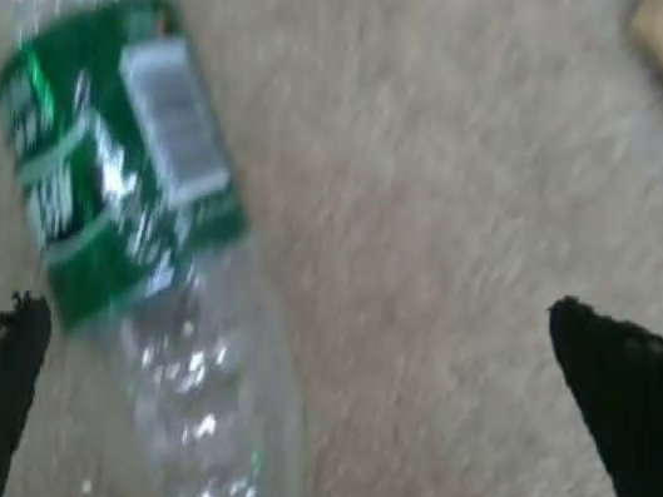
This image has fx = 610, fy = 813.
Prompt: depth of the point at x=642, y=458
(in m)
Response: 0.105 meters

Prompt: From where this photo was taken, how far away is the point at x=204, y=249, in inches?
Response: 6.2 inches

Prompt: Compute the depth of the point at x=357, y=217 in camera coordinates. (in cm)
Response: 22.9 centimeters

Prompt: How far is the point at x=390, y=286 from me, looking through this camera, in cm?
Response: 22.9 centimeters

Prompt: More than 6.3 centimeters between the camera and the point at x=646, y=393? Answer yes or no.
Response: yes

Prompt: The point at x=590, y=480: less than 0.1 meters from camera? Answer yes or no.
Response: no

